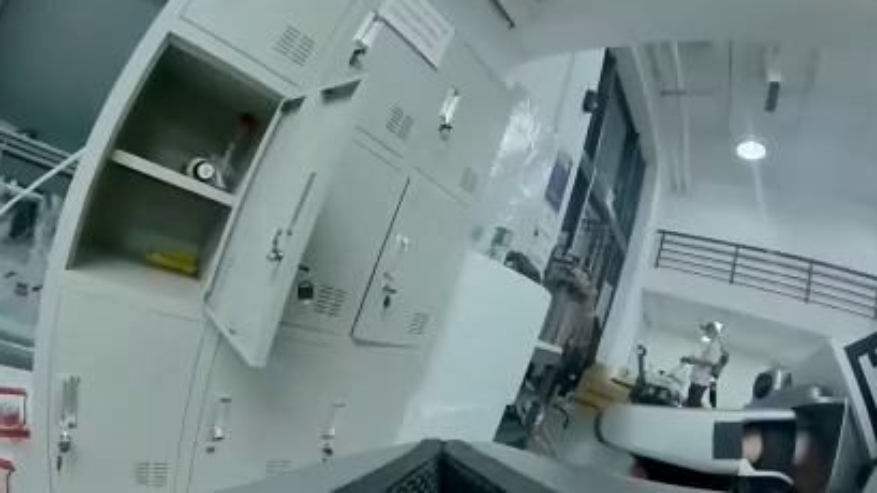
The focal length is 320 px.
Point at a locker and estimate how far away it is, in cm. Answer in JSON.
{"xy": [410, 281], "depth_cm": 86.6}
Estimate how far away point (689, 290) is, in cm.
524.8
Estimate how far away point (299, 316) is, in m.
0.659
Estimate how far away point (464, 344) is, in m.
1.043
